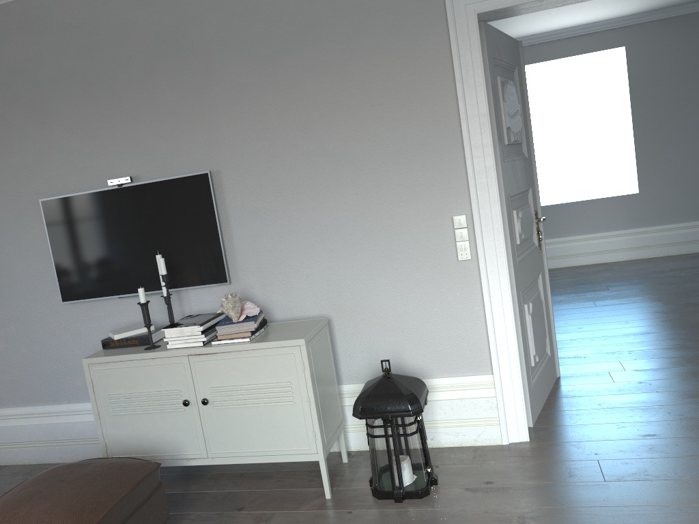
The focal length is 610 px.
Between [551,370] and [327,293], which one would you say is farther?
[551,370]

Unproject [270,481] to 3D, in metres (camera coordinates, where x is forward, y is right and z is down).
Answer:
(3.01, -0.39, 1.11)

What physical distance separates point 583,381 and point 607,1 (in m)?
4.05

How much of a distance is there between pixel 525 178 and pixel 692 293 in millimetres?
2786

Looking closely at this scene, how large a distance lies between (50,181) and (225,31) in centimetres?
133

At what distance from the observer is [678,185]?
6920mm

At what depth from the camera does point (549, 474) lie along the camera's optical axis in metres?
2.67

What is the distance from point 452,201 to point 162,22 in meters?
1.75

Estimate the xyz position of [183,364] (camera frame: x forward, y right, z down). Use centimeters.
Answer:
(281, -77, 49)

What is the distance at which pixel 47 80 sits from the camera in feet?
10.9

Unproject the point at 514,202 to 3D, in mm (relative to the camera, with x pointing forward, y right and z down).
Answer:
(3223, 878, -297)

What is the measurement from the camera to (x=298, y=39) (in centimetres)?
298

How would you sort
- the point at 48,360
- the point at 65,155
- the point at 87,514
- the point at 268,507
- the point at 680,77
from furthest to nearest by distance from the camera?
the point at 680,77 → the point at 48,360 → the point at 65,155 → the point at 268,507 → the point at 87,514

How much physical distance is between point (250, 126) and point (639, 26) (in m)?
5.57

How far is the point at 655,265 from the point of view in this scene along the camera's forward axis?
21.8 ft

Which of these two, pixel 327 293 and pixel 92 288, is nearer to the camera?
pixel 327 293

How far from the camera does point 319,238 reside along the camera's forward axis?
3113 millimetres

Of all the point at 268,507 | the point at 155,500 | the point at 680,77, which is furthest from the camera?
the point at 680,77

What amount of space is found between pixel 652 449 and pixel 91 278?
9.86 feet

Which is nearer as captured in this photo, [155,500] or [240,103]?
[155,500]

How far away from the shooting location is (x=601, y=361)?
13.0ft

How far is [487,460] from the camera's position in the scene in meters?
2.89

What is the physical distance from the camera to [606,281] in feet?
20.4
